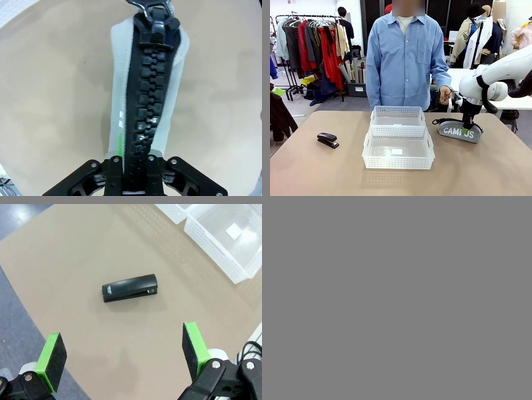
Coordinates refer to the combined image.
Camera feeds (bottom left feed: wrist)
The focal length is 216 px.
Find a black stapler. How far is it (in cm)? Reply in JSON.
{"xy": [130, 288], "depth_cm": 43.4}
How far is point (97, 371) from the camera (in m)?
0.415
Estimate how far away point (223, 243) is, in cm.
51.6
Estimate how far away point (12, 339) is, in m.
1.318
